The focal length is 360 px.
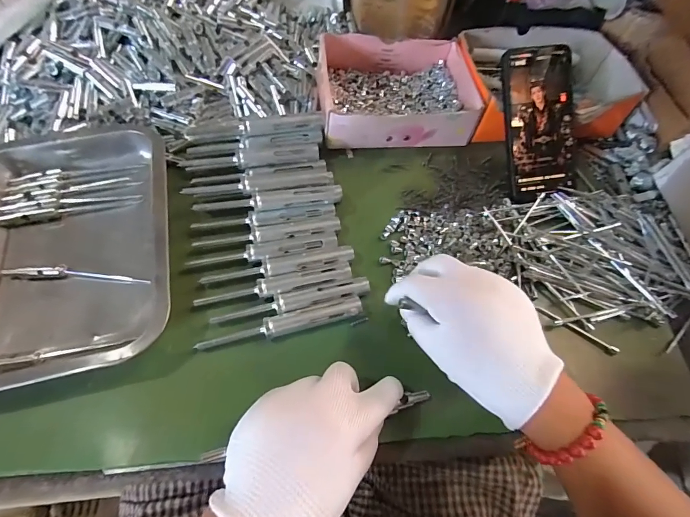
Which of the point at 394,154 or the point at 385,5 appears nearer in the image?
the point at 394,154

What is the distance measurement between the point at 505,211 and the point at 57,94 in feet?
1.71

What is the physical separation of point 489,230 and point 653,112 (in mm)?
278

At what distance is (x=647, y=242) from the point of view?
14.92 inches

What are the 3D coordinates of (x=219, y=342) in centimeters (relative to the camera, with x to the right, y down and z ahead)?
(-11.0, 7.3, 31.4)

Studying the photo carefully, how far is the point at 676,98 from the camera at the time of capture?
1.372 ft

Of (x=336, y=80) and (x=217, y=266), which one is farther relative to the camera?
(x=336, y=80)

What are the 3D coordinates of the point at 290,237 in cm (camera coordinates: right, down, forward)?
(-5.5, -2.1, 36.1)

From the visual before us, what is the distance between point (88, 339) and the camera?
312 millimetres

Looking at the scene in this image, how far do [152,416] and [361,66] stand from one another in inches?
18.59

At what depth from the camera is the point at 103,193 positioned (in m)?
0.39

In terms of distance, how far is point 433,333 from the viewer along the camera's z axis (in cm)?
26.9

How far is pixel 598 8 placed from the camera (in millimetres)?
449

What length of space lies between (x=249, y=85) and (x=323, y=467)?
42.2 cm

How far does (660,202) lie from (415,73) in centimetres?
32.6

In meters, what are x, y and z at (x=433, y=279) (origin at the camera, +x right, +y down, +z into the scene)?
(0.067, 0.016, 0.274)

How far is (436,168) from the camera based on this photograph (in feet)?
1.37

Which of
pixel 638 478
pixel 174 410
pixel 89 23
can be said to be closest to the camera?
pixel 638 478

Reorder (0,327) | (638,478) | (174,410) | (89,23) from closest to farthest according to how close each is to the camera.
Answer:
(638,478) → (0,327) → (174,410) → (89,23)

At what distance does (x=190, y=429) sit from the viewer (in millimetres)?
378

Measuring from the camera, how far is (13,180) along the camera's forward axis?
14.79 inches

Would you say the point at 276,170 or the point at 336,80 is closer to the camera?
the point at 276,170

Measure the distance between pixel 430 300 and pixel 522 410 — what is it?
91 mm
